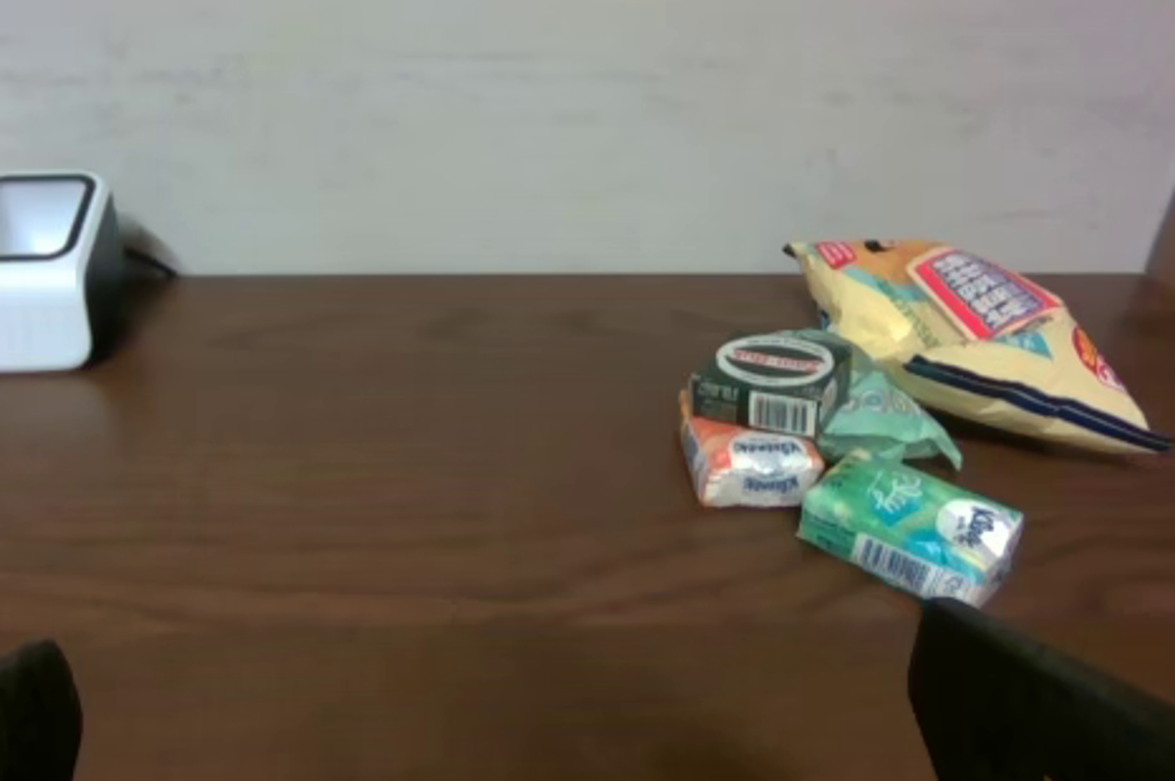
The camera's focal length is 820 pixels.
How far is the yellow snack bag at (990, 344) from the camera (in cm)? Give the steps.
Real size ~ 19.3 cm
Edge pixels: (805, 275), (1129, 397)
Apparent size = sqrt((1129 - 805)**2 + (397 - 275)**2) = 346 px
Depth = focal length * real size / apparent size = 820 * 19.3 / 346 = 45.7 cm
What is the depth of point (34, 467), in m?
0.407
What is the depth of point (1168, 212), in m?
0.621
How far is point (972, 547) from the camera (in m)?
0.317
